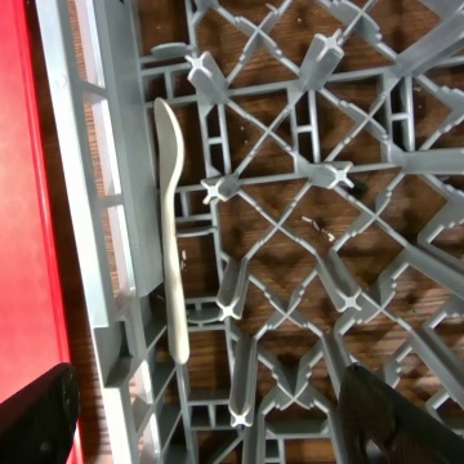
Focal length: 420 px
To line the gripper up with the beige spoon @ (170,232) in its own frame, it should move 2.4 centimeters to the left and 3.4 centimeters down.
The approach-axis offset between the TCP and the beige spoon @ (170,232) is 15.8 centimeters.
